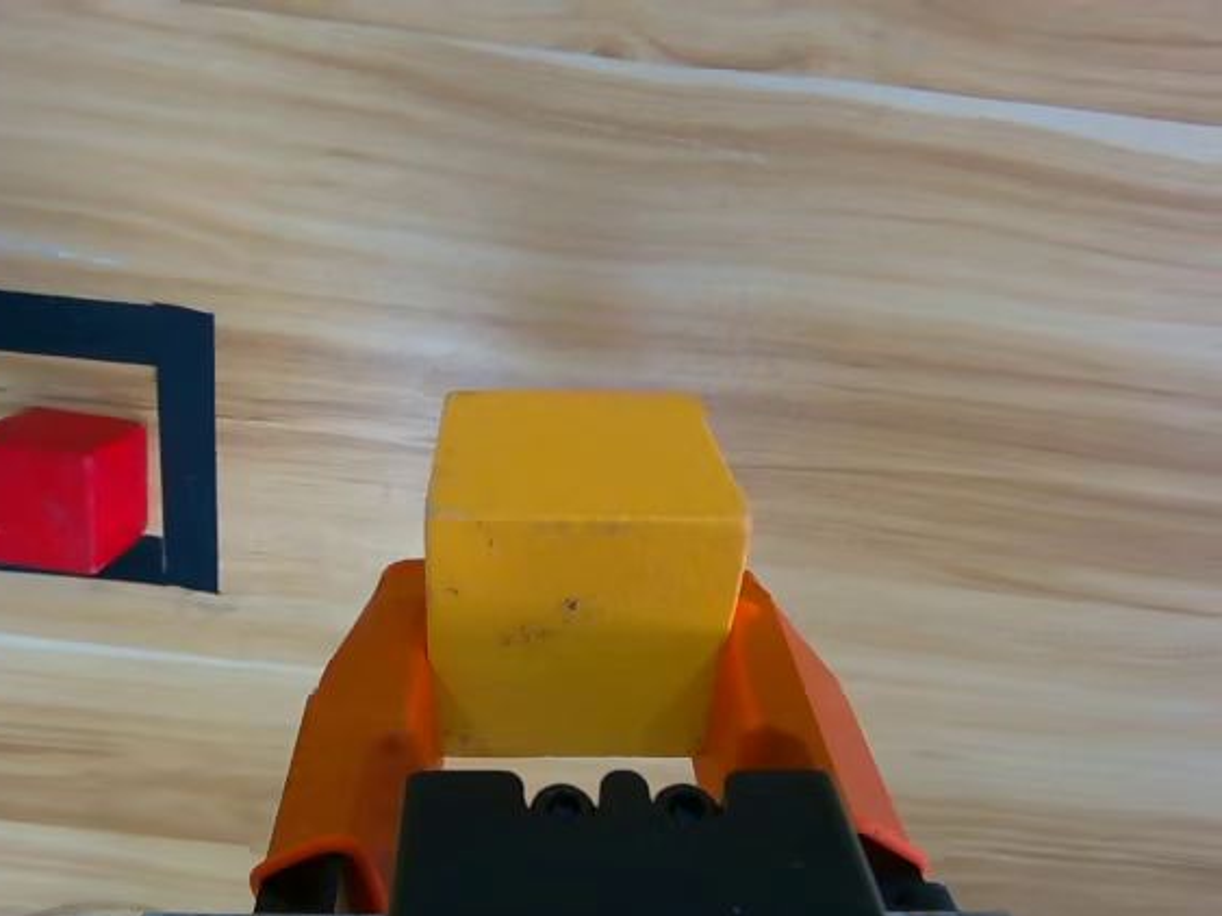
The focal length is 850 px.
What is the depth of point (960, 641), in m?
0.317
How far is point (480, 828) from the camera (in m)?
0.076
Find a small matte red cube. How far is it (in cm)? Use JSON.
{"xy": [53, 478], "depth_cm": 25.5}
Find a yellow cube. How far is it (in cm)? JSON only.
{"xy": [587, 515], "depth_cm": 10.7}
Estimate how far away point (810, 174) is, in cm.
25.6
